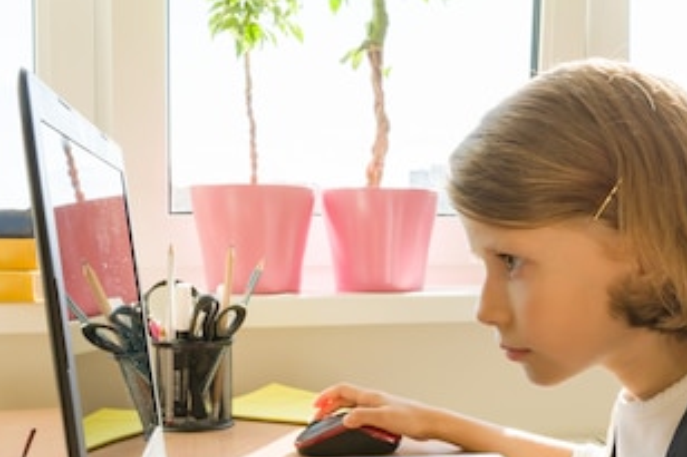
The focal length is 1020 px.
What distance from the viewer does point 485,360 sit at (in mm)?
1459

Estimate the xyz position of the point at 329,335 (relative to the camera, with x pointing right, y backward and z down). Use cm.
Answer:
(-2, -142, 15)

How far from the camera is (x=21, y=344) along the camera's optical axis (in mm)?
1340

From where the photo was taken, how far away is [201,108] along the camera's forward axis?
5.29ft

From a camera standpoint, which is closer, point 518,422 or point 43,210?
point 43,210

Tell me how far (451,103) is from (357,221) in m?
0.36

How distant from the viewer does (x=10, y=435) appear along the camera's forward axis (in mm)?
1107

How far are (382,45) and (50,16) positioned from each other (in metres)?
0.50

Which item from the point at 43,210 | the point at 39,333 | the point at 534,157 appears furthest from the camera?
the point at 39,333

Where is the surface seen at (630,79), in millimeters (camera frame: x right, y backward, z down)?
(242, -856, -126)

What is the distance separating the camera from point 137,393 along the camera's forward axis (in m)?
0.86

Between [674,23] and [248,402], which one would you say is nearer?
[248,402]

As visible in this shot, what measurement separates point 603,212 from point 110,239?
1.26 ft

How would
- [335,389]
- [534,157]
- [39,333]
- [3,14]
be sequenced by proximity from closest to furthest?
[534,157]
[335,389]
[39,333]
[3,14]

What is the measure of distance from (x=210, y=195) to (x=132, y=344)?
50 cm

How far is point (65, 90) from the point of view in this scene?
1.54m

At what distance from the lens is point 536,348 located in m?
0.85

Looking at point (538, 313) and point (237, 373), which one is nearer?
point (538, 313)

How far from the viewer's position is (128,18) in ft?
5.07

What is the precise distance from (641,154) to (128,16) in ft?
3.12

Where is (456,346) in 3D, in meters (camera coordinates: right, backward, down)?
(0.16, -1.45, 0.17)

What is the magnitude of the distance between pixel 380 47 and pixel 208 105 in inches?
11.9

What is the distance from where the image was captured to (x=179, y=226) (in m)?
1.57
